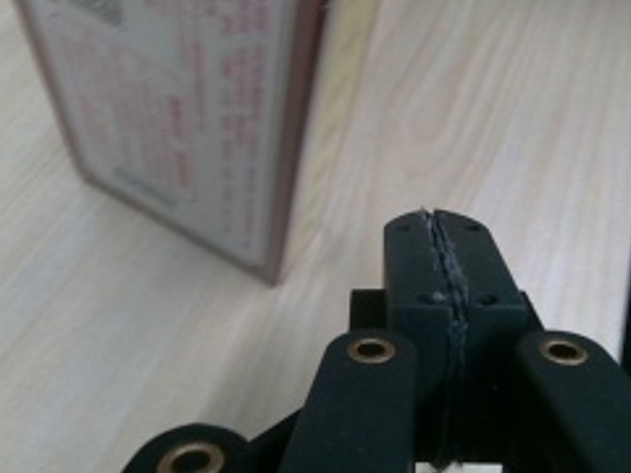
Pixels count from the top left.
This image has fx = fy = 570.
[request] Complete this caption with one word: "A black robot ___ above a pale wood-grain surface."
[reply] gripper
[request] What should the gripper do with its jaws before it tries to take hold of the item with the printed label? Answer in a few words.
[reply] Open them first
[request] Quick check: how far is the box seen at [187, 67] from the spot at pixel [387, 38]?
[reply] approx. 110 mm
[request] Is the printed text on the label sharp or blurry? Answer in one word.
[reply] Blurry
